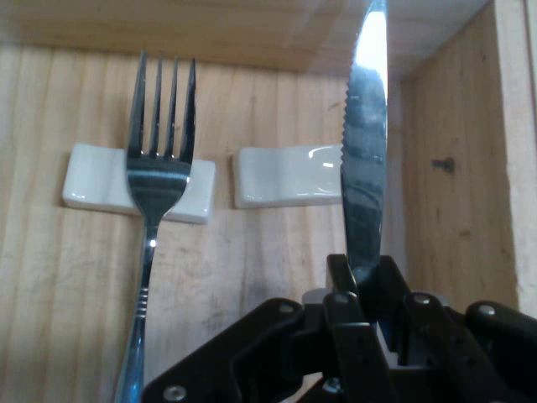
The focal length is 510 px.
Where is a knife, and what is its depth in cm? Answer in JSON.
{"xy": [366, 167], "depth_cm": 16.7}
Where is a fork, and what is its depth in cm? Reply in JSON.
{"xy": [160, 185], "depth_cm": 25.9}
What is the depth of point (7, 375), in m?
0.248
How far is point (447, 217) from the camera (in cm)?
25.9
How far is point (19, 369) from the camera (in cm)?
24.9
